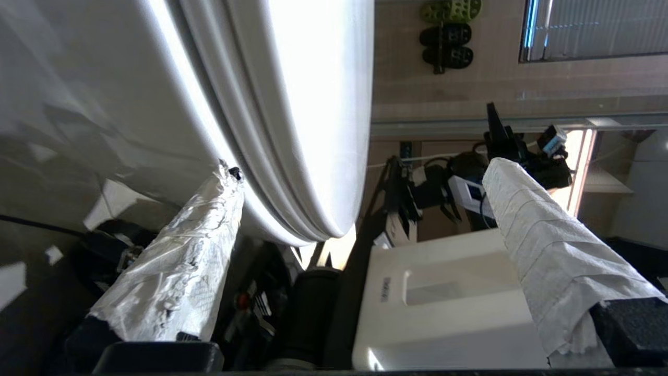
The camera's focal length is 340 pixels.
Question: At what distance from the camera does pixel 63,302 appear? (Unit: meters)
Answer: 0.481 m

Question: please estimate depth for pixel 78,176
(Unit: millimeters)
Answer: 528 mm

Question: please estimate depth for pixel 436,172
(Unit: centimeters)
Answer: 71.5 cm

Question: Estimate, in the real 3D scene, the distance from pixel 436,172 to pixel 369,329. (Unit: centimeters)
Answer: 42.1 cm

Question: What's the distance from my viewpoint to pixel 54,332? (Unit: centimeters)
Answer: 46.7 cm

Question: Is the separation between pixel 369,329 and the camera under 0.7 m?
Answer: yes

